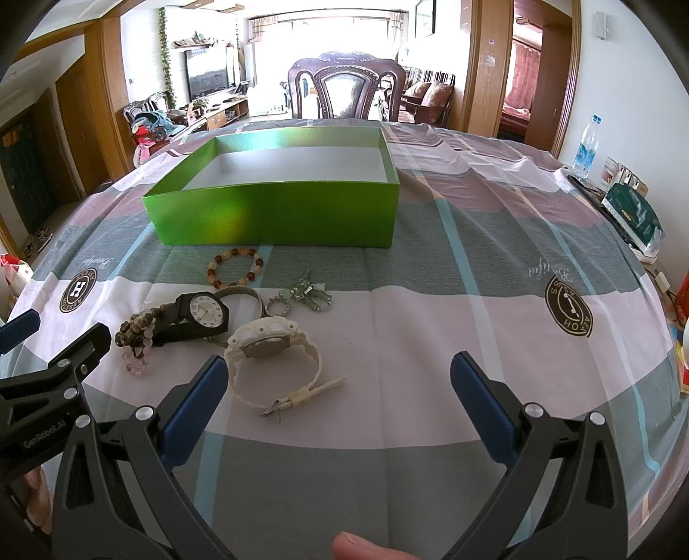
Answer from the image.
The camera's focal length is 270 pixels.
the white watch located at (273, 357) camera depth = 186 mm.
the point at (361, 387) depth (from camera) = 171 mm.
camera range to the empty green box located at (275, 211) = 240 mm.
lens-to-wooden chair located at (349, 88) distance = 818 mm.
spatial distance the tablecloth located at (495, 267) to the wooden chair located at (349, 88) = 923 mm.
